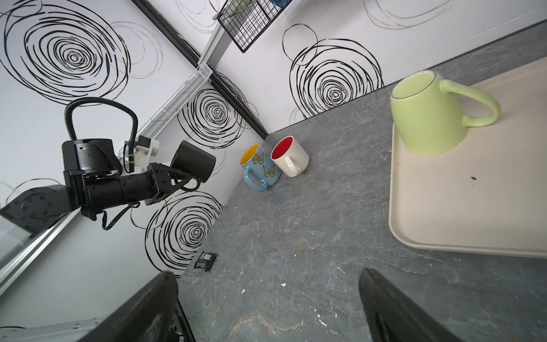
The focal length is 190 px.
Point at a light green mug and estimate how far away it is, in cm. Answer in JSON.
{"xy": [432, 122], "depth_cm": 27.6}
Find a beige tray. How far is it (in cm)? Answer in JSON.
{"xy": [451, 211], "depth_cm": 24.6}
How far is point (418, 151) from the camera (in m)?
0.32
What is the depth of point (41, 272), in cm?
54.7
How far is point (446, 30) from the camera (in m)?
0.41
